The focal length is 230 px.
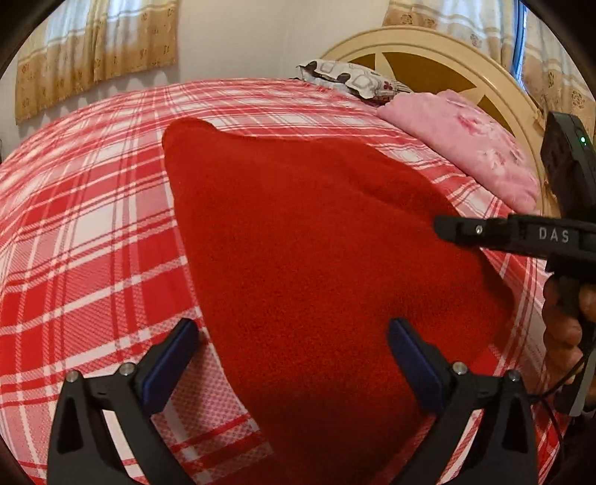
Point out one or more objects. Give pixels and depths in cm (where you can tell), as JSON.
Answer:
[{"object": "pink pillow", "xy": [462, 150], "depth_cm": 41.6}, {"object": "bed", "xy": [93, 231]}, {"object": "garment", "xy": [317, 269]}]

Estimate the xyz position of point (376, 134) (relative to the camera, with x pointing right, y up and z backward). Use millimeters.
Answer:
(184, 257, -416)

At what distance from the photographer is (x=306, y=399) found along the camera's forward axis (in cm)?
8.1

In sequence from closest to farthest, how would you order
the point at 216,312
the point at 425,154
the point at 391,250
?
the point at 216,312
the point at 391,250
the point at 425,154

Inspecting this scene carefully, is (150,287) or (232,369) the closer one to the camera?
(232,369)

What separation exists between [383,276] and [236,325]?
0.08 meters

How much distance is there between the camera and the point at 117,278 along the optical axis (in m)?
0.12

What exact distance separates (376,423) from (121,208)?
0.788 feet

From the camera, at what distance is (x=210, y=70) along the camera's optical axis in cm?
134.7

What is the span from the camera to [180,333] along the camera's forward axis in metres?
0.09

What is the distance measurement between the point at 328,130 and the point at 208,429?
0.43 metres

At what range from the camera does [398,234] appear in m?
0.14

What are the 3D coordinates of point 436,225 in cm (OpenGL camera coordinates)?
(11.1, 2.2, -14.7)

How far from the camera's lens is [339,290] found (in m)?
0.11

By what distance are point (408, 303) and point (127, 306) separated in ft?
0.54

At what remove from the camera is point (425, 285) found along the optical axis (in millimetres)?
121

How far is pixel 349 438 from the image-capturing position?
0.239ft

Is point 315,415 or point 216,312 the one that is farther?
point 216,312
